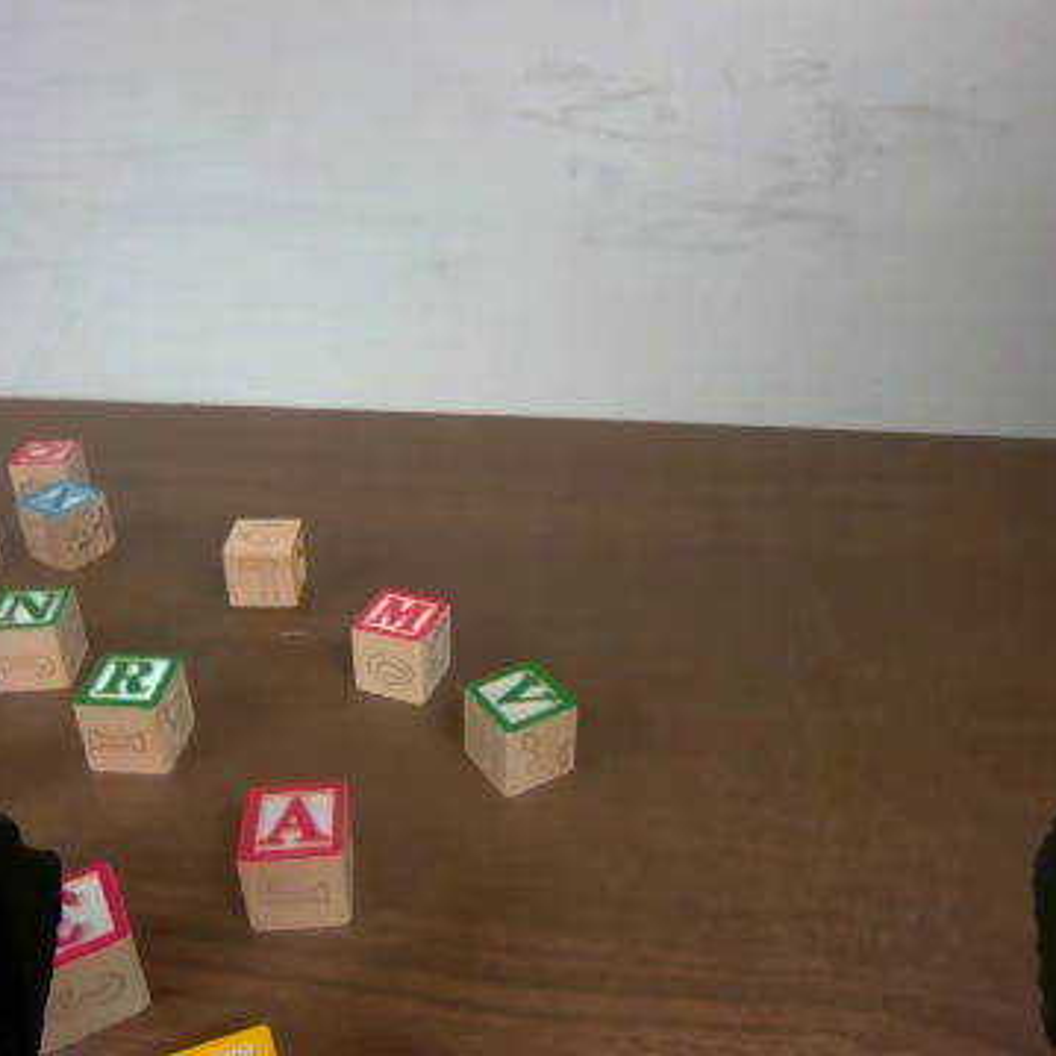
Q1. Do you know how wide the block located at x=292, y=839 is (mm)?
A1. 32 millimeters

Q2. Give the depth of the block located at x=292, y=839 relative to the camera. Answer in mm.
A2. 277 millimeters

